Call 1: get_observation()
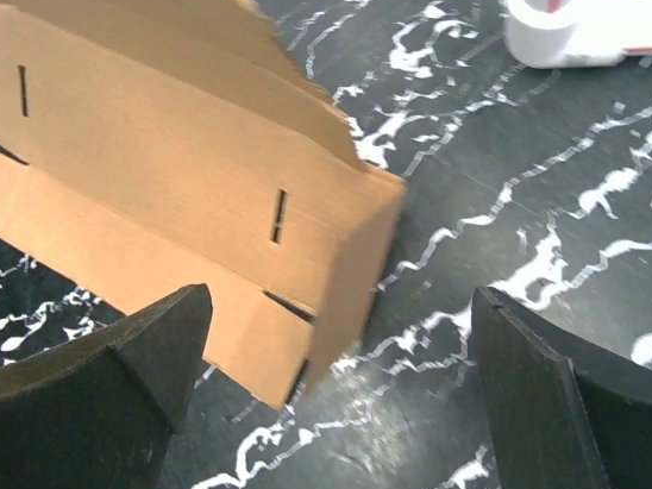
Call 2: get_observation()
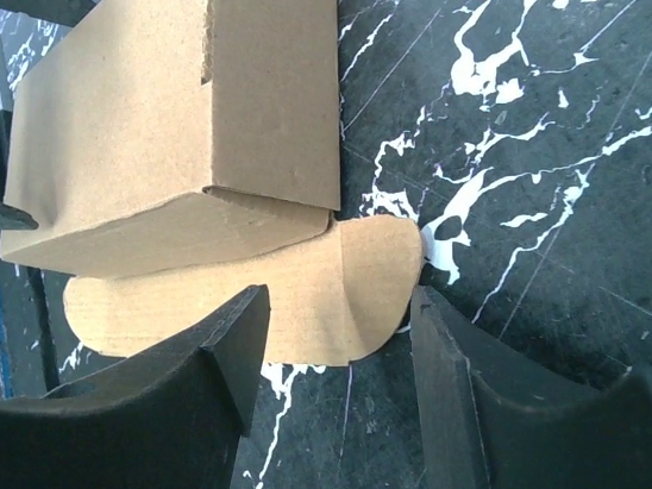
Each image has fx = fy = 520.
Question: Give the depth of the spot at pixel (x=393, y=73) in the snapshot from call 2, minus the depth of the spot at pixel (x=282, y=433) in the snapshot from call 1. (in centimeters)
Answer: -9.5

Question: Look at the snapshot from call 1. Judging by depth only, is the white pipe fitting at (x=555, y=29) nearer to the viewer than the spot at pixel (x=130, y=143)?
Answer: yes

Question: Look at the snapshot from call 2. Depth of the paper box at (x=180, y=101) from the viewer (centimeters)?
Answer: 15.4

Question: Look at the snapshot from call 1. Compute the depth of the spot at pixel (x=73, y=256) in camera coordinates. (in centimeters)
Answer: 30.1

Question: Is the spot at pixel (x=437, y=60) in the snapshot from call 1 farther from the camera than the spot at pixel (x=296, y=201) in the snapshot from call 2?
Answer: yes

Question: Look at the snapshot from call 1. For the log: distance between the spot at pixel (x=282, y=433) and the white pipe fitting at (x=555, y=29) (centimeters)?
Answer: 22.3

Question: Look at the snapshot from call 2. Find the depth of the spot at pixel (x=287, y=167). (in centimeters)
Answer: 15.9

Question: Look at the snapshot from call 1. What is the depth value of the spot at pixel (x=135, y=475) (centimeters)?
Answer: 10.3

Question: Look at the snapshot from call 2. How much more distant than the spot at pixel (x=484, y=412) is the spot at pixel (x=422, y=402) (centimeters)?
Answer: 5.4

